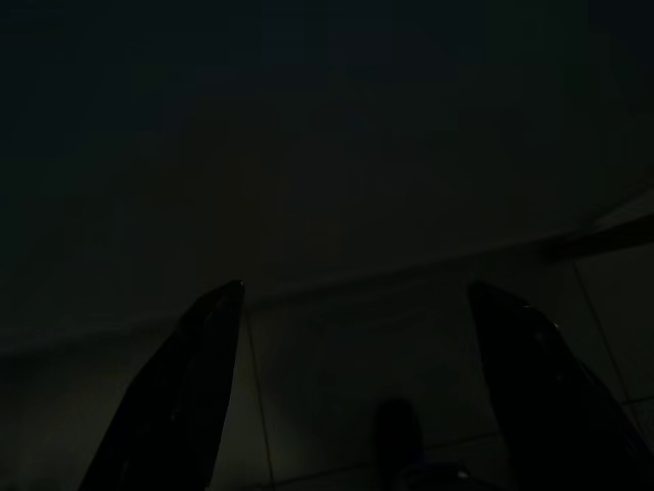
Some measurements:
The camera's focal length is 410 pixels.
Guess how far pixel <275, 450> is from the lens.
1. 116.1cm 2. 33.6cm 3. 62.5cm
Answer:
3. 62.5cm
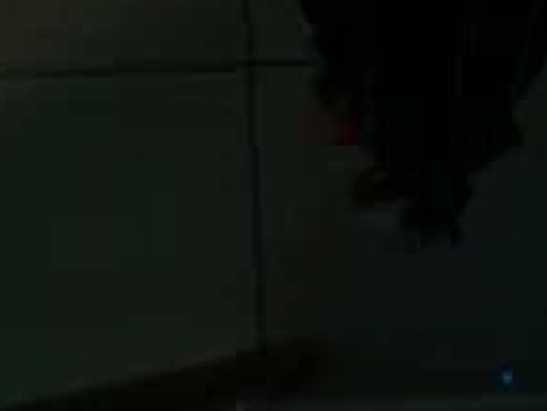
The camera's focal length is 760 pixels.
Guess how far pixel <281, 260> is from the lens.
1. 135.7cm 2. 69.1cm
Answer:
2. 69.1cm
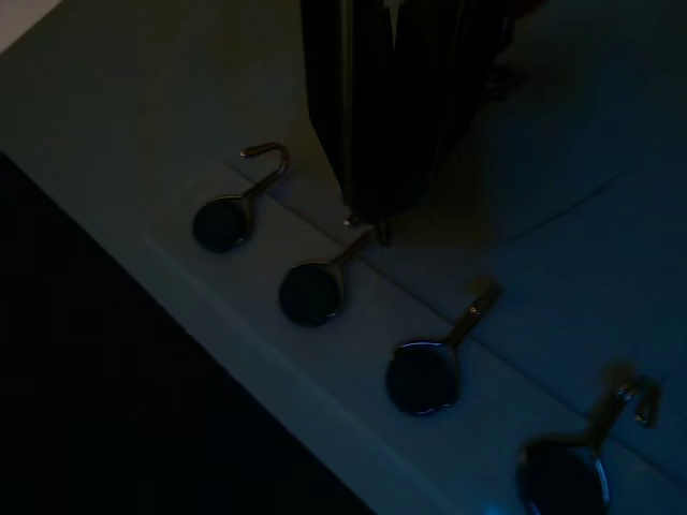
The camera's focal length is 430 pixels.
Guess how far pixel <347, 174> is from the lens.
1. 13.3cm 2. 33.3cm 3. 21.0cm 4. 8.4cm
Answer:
4. 8.4cm
